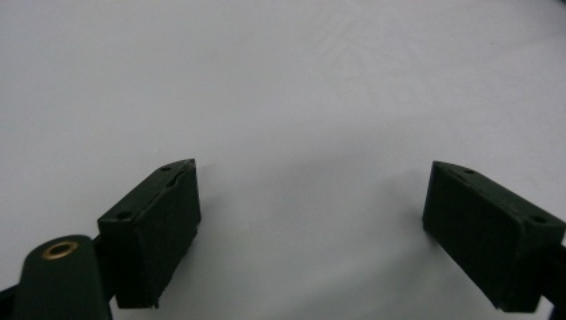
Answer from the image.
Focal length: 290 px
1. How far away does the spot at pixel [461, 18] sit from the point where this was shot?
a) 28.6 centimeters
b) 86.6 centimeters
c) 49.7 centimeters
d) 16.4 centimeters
d)
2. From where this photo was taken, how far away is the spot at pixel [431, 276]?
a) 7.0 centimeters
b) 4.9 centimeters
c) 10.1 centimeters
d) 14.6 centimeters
c)
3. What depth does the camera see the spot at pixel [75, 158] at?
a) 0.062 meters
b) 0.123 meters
b)
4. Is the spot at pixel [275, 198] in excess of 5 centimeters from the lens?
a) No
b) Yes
b)
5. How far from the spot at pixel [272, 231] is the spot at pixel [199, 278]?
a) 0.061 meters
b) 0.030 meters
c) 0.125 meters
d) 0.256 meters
b)
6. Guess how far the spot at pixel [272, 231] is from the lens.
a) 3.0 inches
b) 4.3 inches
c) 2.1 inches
b)
